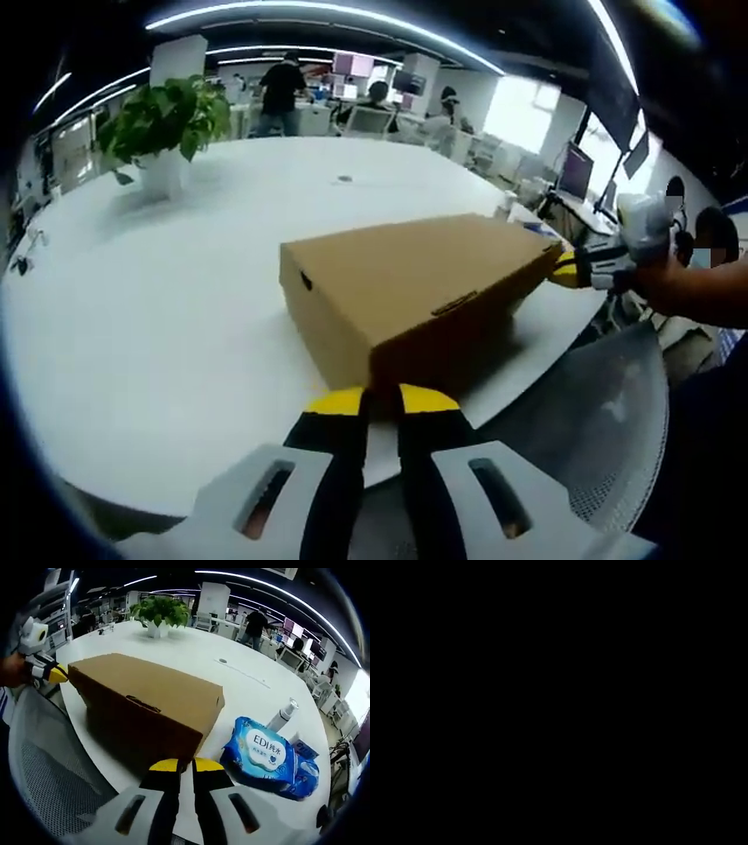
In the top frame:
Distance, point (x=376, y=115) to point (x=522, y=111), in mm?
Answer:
3855
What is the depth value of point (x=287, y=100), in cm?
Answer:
205.7
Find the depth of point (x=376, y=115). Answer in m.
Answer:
2.047
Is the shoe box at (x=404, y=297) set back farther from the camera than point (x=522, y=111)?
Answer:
No.
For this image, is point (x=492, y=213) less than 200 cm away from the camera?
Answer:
Yes.
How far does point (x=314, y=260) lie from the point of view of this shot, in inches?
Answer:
6.7
